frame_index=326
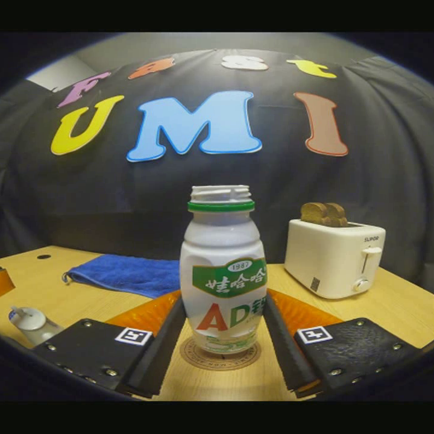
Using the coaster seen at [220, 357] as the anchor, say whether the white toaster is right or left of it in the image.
right
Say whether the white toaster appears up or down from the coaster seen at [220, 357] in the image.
up
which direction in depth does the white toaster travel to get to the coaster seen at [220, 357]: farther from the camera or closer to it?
closer
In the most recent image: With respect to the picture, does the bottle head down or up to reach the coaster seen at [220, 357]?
down
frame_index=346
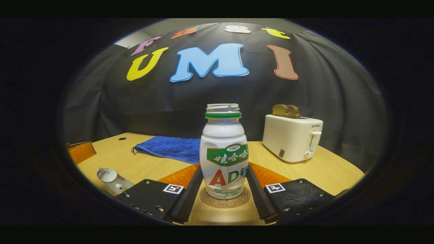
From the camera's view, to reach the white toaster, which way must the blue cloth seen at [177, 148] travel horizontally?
right
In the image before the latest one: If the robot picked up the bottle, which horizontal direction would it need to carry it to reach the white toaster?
right
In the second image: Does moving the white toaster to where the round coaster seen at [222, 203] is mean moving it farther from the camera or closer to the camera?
closer
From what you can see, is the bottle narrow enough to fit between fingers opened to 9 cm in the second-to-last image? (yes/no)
yes
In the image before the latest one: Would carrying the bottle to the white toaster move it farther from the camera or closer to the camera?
farther
